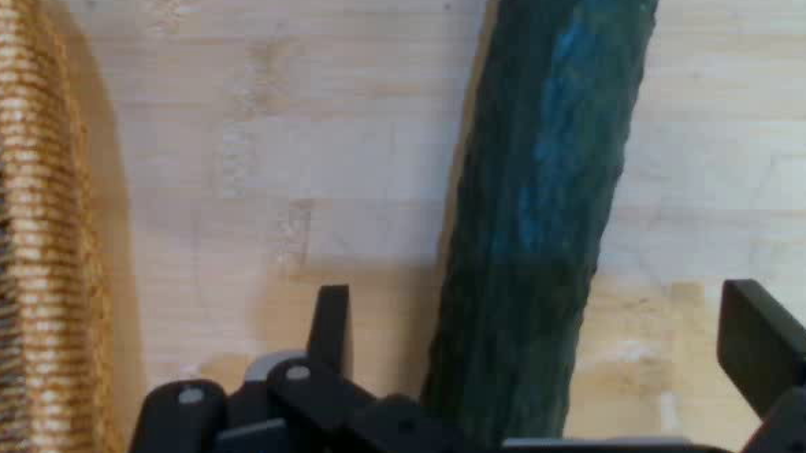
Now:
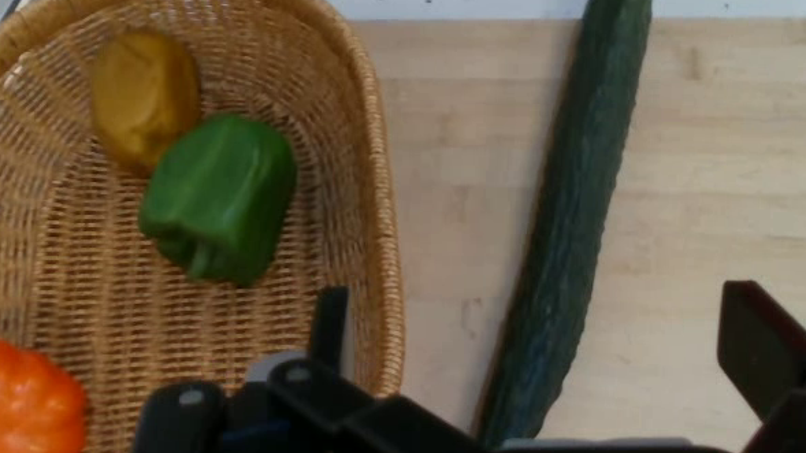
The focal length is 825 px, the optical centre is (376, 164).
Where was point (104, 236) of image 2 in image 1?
out of view
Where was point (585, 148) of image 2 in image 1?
[543, 161]
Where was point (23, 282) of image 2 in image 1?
out of view
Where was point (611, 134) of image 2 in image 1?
[601, 121]
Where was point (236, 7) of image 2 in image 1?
out of view
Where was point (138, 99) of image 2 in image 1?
out of view
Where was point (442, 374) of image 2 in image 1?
out of view
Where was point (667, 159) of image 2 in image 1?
[713, 134]
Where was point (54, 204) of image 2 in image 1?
out of view
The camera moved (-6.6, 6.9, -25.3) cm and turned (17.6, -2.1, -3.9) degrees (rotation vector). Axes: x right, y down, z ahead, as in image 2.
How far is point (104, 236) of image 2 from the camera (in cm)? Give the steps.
Same point in image 1: out of view, so can't triangulate
Depth by eye ≈ 49.1 cm
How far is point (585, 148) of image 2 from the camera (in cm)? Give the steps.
Same point in image 1: (543, 161)
Lens distortion: small
Corrected for the turn = (543, 161) rotated by (-17.6, 2.1, 3.9) degrees = (575, 437)
Parallax in y = 437 - 148 = 289 px
Pixels from centre = 437 - 164 = 273 px
Depth = (focal length × move down - pixels from centre × move ahead) / parallax = (825 × 6.9 - 273 × (-25.3)) / 289 = (5692.5 - (-6906.9)) / 289 = 12599.4 / 289 = 43.6 cm
